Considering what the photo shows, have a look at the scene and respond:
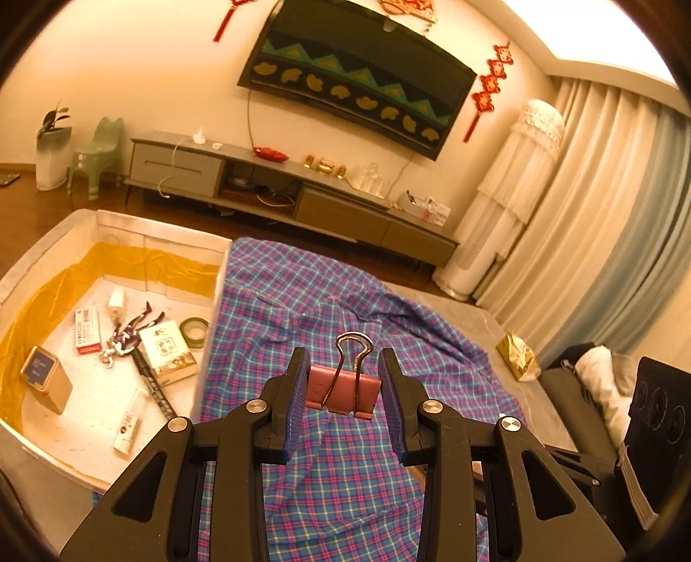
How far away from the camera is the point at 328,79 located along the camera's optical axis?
1.24 m

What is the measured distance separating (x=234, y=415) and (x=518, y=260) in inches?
86.61

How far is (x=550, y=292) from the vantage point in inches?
57.74

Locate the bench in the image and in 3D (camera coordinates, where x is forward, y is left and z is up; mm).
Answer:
(483,311), at (815, -486, -84)

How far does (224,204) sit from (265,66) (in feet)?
2.92

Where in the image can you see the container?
[214,296]

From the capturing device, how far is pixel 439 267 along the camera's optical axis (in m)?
2.00

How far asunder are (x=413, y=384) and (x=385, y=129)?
176.8cm

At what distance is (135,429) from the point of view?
7.21 inches

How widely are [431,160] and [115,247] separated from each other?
2.00 meters

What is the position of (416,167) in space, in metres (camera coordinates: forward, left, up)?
(1.784, -0.558, 0.886)

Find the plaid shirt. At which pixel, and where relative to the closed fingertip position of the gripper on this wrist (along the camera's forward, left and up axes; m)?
(345, 311), offset (0.340, -0.008, -0.009)

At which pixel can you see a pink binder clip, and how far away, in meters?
(343,389), 0.110 meters

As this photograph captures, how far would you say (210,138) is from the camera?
55.13 inches

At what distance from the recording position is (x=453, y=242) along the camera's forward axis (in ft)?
5.83

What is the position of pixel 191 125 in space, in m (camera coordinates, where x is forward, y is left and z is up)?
(1.305, 0.977, 1.059)

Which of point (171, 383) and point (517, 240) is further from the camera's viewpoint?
point (517, 240)

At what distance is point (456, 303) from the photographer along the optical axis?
0.77m

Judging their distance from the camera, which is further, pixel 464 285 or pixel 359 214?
pixel 464 285

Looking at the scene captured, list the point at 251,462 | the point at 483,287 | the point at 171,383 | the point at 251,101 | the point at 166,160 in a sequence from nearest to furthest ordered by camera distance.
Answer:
the point at 251,462
the point at 171,383
the point at 166,160
the point at 251,101
the point at 483,287

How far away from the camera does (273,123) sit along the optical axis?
144.2 centimetres
